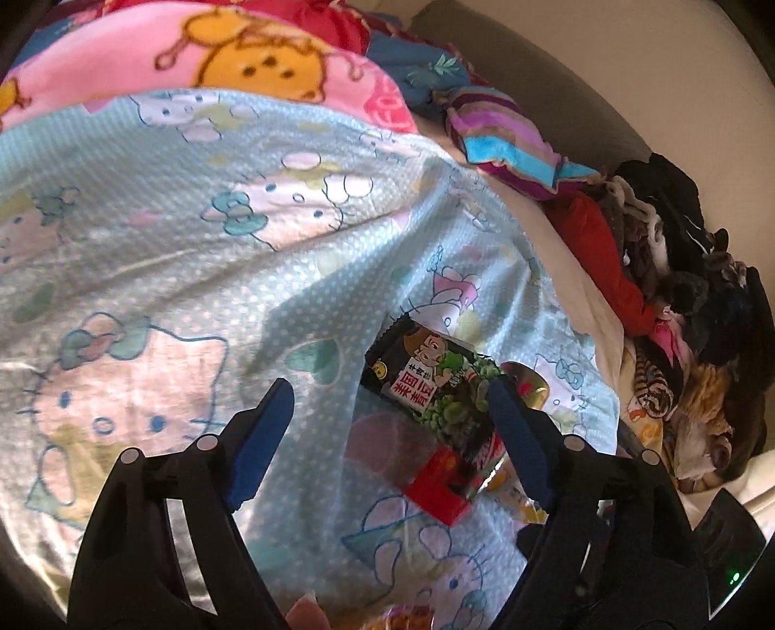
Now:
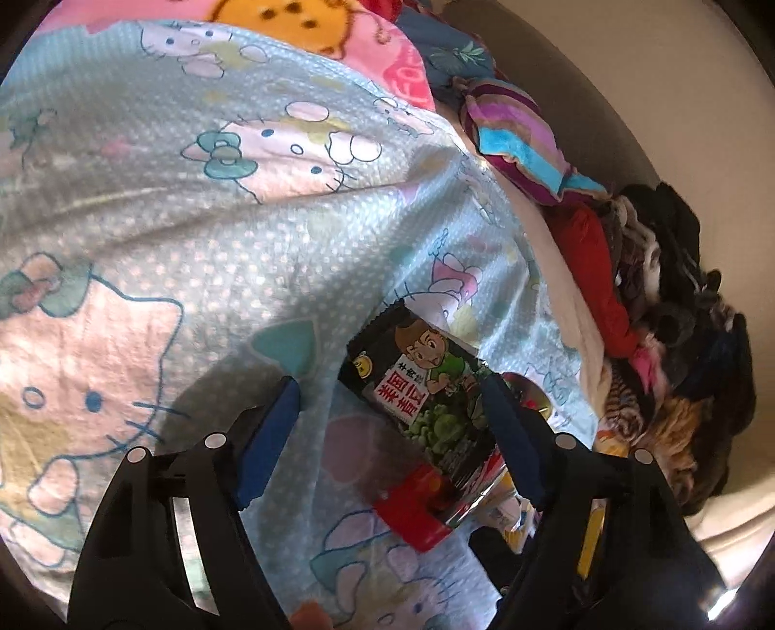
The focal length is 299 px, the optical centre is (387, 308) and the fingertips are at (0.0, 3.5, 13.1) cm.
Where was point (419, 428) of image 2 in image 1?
[430, 415]
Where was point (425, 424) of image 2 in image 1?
[435, 411]
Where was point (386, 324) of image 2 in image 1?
[396, 335]
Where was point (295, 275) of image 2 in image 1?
[312, 305]
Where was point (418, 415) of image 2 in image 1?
[429, 404]
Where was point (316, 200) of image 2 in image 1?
[321, 241]
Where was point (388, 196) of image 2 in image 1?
[383, 227]
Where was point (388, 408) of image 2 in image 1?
[403, 401]
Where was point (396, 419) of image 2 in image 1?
[411, 409]
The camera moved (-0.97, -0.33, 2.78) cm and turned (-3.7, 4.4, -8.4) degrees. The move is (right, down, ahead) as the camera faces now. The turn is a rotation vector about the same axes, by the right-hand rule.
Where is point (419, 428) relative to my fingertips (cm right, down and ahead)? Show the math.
In image 1: (430, 415)
Lens distortion: small
With the camera's turn undone = (430, 415) rotated by (3.7, -4.4, 8.4) degrees = (392, 396)
Disparity in y = 396 - 428 = -32 px
Pixels from centre = 396 - 308 = 88 px
Depth = (focal length · move down - pixels from centre · move ahead) / disparity = (299 · (-0.33) - 88 · 2.78) / (-32) = (-98.67 - 244.64) / (-32) = -343.31 / (-32) = 10.7 cm
Right of the camera ≈ 1.2 cm
Down from the camera ≈ 4.6 cm
From the fingertips = (right, down, depth) - fingertips = (1.2, 4.6, 10.7) - (0.0, 3.5, 13.1) = (1.2, 1.1, -2.4) cm
Between the fingers? yes
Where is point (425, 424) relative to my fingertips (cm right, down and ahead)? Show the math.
In image 1: (435, 411)
Lens distortion: small
With the camera's turn undone = (435, 411) rotated by (3.7, -4.4, 8.4) degrees = (397, 393)
Disparity in y = 393 - 424 = -31 px
Pixels from centre = 393 - 308 = 85 px
Depth = (focal length · move down - pixels from centre · move ahead) / disparity = (299 · (-0.33) - 85 · 2.78) / (-31) = (-98.67 - 236.3) / (-31) = -334.97 / (-31) = 10.8 cm
Right of the camera ≈ 1.5 cm
Down from the camera ≈ 4.4 cm
From the fingertips = (right, down, depth) - fingertips = (1.5, 4.4, 10.8) - (0.0, 3.5, 13.1) = (1.5, 0.9, -2.3) cm
Between the fingers? yes
